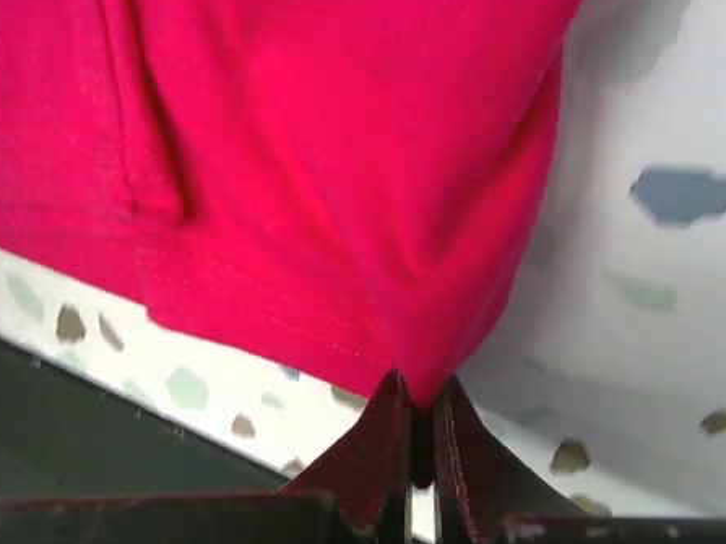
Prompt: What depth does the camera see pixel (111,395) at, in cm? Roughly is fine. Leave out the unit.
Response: 23

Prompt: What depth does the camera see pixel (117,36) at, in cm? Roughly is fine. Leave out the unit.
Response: 14

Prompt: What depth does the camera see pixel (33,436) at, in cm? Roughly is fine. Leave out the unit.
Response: 27

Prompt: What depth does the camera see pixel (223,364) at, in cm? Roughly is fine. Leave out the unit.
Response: 19

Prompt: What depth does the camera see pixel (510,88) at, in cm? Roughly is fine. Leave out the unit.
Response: 11

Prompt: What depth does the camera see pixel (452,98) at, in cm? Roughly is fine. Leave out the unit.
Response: 11

